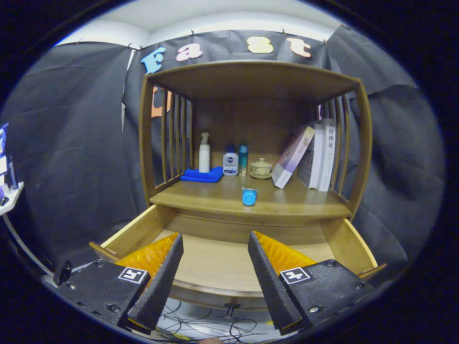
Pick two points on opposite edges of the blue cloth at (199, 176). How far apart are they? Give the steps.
Actual size ≈ 16.3 cm
Endpoints: (180, 178), (223, 174)
Apparent size = √((223 - 180)² + (178 - 174)²) = 43 px
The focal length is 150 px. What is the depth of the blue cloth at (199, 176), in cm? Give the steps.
Depth = focal length · actual size / apparent size = 150 · 16.3 / 43 = 56.9 cm
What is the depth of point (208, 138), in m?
0.654
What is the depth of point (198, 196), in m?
0.416
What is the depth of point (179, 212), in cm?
50.2
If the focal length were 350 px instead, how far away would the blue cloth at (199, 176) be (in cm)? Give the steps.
Depth = focal length · actual size / apparent size = 350 · 16.3 / 43 = 132.7 cm
